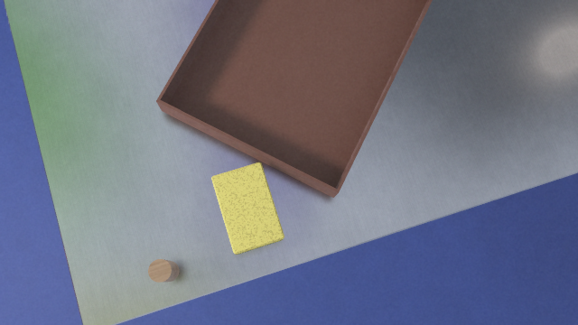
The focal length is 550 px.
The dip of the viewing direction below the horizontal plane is 78 degrees.
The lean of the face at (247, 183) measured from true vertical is 90 degrees.
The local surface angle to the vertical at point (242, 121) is 90 degrees.
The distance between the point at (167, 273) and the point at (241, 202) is 14.0 centimeters.
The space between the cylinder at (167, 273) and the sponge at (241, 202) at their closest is 8.1 centimeters.
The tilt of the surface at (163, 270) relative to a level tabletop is 0 degrees.
